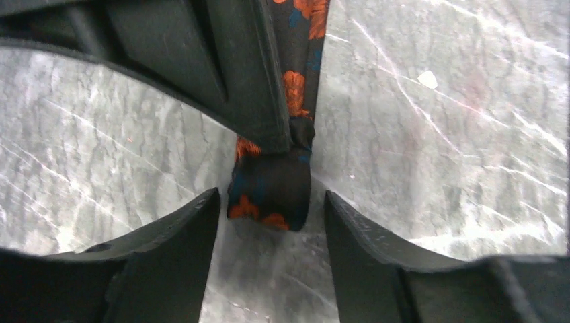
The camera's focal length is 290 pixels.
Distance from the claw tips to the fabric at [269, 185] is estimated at 15 mm.
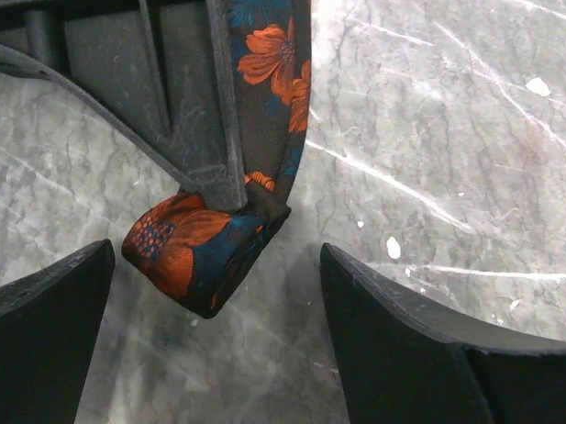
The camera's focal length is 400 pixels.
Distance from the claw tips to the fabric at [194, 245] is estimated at 22 mm.
